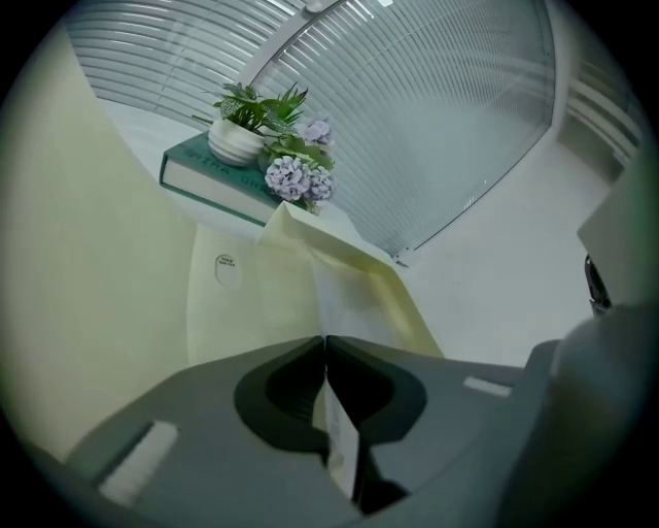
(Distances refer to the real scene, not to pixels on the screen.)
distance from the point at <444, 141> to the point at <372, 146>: 0.307 metres
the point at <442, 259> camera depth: 0.915 metres
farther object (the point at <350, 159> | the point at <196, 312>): the point at <350, 159>
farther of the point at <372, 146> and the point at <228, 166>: the point at <372, 146>
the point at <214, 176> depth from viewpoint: 0.120 metres
